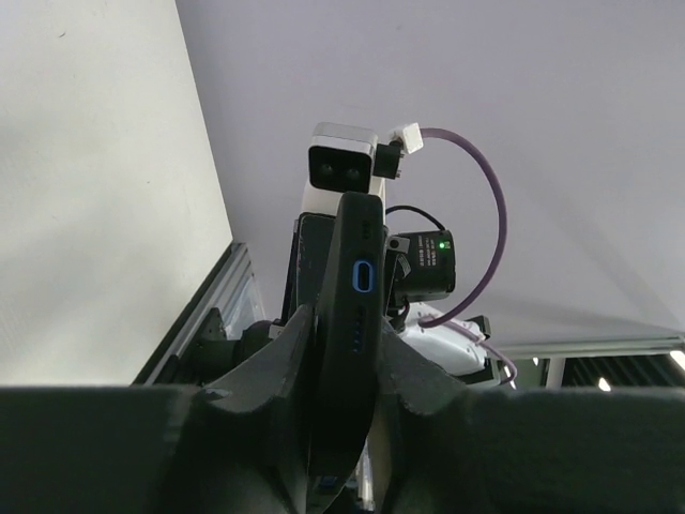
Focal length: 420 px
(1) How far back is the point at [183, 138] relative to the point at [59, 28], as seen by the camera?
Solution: Roughly 24.0 cm.
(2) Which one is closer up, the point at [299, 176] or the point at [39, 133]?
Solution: The point at [39, 133].
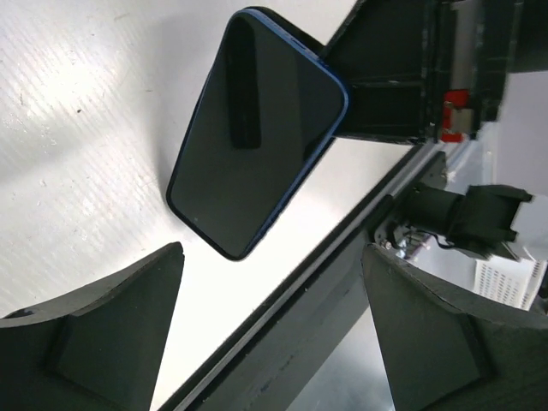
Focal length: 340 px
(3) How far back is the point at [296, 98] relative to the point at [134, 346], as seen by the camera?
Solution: Roughly 5.8 cm.
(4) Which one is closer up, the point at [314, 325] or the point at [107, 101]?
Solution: The point at [107, 101].
